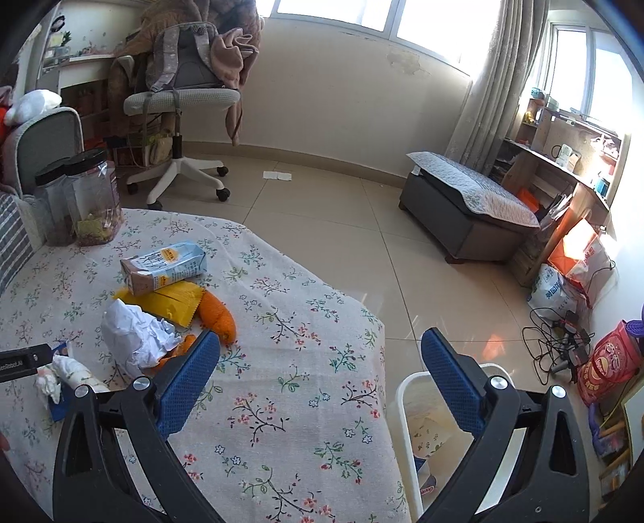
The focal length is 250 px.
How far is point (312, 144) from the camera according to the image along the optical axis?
157.2 centimetres

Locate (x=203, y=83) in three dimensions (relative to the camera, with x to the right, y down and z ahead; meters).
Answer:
(-0.464, -0.703, 0.700)

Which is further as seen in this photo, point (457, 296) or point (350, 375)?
point (457, 296)

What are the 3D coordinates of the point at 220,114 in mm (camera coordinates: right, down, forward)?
(-705, -1036, 1394)

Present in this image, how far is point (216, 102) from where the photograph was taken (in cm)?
72.8

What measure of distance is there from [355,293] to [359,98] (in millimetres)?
1326

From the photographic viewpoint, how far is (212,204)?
1.001m

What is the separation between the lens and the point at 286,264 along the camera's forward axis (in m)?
0.421

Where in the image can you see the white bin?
[407,392]

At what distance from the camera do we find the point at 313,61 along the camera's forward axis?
119.9cm

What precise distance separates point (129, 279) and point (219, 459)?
0.725ft

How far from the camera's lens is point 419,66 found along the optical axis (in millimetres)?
1174

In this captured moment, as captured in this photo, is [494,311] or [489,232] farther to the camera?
[489,232]

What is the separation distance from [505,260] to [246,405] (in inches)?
58.40

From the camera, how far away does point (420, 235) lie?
46.73 inches

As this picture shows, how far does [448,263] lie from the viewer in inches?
40.67

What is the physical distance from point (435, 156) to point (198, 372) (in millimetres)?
1373

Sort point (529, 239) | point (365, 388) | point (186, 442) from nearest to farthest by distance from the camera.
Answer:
point (186, 442) < point (365, 388) < point (529, 239)
